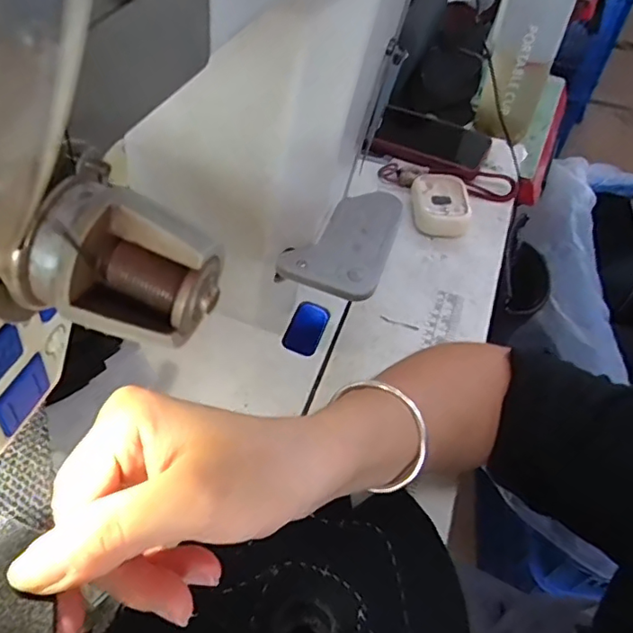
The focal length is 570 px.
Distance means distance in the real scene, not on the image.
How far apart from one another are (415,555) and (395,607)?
3.4 cm

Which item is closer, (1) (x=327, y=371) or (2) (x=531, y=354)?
(2) (x=531, y=354)

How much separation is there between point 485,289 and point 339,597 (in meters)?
0.306

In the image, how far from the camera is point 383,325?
19.01 inches

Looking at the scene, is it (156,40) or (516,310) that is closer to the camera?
(156,40)

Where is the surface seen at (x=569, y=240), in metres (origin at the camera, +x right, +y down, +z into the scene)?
(0.336, -0.101, 0.752)

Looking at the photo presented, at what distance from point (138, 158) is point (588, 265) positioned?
1.938 feet

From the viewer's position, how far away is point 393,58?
15.46 inches

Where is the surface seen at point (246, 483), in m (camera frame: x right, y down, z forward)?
(-0.023, 0.054, 0.185)

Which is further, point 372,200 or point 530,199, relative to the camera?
point 530,199

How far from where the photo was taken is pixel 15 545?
6.82 inches

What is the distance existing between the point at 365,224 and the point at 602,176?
64.3 cm

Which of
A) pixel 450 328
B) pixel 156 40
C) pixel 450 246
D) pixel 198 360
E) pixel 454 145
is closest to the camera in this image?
pixel 156 40

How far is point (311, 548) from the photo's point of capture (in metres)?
0.329

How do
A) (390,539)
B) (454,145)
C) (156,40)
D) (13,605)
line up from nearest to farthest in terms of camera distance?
1. (156,40)
2. (13,605)
3. (390,539)
4. (454,145)

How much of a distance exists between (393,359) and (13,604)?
336 millimetres

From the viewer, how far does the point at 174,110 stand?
33.6cm

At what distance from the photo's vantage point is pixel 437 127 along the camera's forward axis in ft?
2.198

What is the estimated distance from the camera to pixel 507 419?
33.1cm

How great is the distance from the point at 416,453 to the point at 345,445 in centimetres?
7.2

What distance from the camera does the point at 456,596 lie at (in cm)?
32.8

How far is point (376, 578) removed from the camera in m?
0.324

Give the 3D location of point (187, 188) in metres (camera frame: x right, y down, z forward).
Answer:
(-0.083, -0.083, 0.367)
